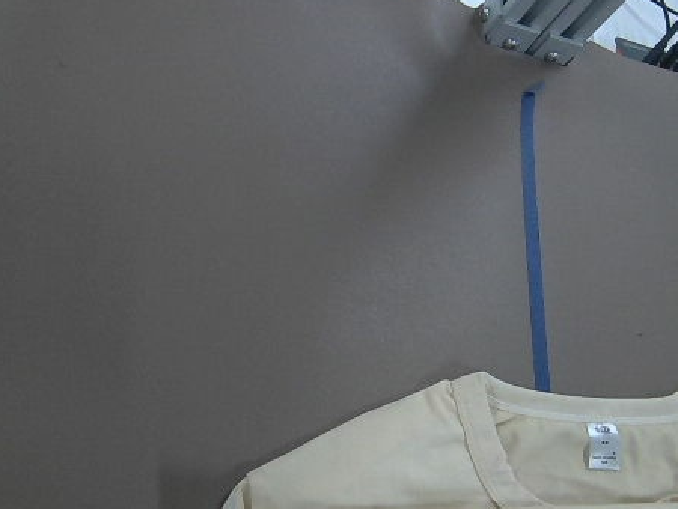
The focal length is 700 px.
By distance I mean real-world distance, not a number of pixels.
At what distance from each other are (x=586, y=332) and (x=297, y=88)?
0.224 metres

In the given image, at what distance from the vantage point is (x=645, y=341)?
42.7 cm

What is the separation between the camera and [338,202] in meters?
0.392

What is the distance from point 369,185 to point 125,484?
0.670 feet

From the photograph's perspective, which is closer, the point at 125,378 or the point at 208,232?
the point at 125,378

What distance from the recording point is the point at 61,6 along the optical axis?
382 millimetres

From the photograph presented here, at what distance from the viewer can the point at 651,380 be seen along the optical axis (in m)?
0.418

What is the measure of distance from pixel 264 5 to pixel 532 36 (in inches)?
6.79

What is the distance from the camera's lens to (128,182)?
14.05 inches

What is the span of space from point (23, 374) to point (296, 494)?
0.133 metres

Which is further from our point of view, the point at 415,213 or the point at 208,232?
the point at 415,213

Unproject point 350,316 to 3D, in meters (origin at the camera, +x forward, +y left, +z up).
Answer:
(0.368, -0.006, -0.033)

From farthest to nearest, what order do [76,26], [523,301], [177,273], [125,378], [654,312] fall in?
[654,312] > [523,301] > [76,26] > [177,273] > [125,378]

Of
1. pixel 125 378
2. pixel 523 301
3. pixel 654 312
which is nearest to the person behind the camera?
pixel 125 378

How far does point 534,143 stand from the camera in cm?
45.7

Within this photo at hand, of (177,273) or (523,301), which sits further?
(523,301)

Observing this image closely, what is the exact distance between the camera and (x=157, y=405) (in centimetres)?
32.0

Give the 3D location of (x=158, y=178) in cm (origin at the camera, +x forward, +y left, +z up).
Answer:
(36.3, 9.2, 3.9)

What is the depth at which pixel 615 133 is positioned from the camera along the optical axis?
0.486 meters

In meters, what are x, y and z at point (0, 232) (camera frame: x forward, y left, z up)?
(0.327, 0.156, 0.010)

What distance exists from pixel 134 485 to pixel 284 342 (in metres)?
0.097

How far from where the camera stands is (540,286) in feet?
1.365

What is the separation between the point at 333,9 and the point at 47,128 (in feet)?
0.620
